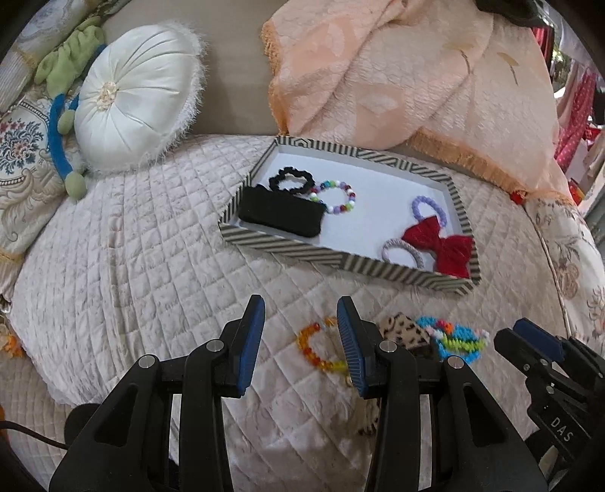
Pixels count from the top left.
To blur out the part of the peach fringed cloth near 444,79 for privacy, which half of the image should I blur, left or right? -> right
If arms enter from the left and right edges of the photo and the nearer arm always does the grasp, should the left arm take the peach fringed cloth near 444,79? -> no
